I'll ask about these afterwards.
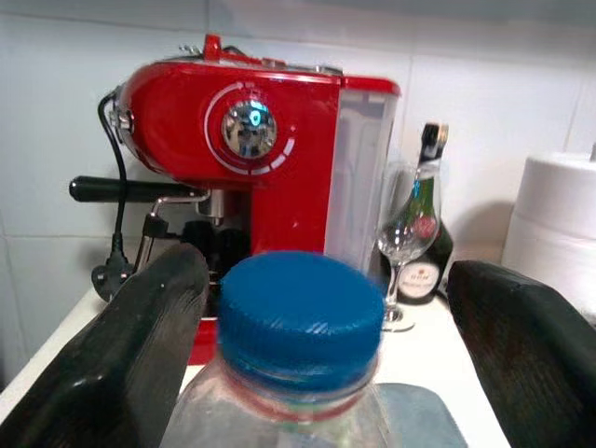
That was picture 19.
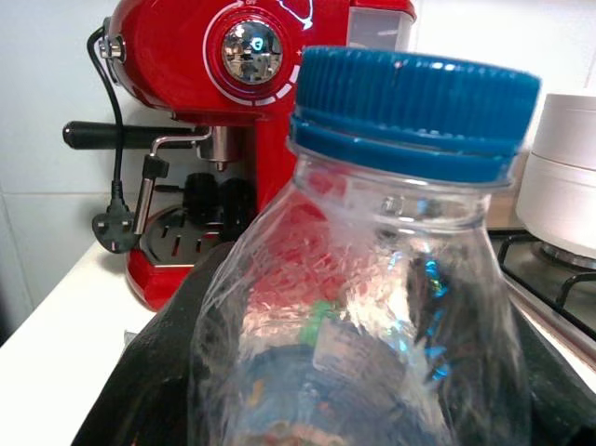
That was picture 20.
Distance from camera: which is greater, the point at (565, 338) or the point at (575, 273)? point at (575, 273)
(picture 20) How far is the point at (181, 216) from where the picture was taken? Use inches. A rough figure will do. 18
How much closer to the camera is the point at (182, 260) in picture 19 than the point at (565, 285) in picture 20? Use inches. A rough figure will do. 12
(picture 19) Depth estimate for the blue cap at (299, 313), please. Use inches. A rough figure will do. 3
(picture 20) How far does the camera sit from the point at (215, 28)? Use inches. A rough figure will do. 10
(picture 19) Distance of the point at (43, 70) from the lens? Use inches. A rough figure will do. 18
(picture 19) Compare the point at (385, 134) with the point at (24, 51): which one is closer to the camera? point at (385, 134)
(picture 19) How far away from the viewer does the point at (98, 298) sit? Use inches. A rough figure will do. 19
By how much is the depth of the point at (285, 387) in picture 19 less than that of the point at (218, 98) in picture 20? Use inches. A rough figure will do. 8
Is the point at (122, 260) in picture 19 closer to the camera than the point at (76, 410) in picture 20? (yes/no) no
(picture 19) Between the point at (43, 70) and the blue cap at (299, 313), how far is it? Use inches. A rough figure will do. 21
